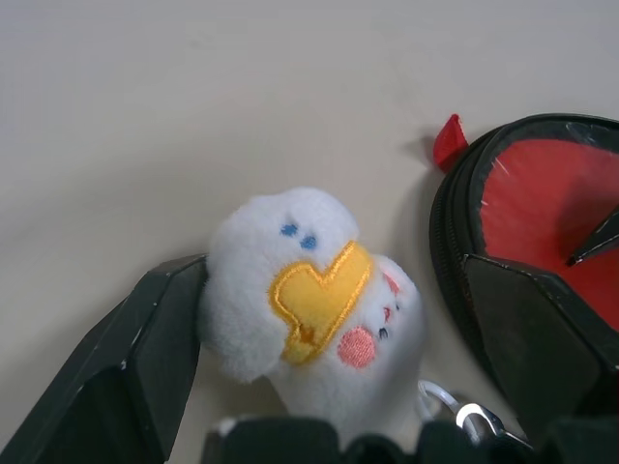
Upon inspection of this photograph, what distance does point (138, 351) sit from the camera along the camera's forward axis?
61mm

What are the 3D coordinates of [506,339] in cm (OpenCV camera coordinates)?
(4.1, 2.2, 8.2)

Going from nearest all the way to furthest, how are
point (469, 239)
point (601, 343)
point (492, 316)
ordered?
point (601, 343), point (492, 316), point (469, 239)

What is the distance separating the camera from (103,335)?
6.3 cm

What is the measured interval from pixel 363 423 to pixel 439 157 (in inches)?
4.89

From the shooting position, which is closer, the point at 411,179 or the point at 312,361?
the point at 312,361

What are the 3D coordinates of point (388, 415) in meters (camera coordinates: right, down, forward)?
(0.020, 0.048, 0.103)

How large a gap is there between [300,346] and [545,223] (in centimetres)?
12.2

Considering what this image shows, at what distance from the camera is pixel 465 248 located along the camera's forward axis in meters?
0.133

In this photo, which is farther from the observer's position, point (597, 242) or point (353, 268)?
point (597, 242)

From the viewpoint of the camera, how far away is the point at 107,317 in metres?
0.066

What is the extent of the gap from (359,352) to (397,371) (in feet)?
0.053

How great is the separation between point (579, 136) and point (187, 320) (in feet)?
0.646

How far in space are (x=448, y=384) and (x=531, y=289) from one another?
64mm

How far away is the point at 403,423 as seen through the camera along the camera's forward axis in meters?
0.113

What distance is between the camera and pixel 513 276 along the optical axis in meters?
0.080

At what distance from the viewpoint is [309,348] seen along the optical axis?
3.56 inches

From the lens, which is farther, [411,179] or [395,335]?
[411,179]

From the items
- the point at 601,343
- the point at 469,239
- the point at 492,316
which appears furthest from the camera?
the point at 469,239

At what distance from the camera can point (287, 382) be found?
9.4 centimetres

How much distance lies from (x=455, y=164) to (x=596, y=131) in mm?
80

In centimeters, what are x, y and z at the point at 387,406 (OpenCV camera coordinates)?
(2.0, 4.5, 10.1)

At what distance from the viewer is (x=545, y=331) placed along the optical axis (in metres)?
0.070
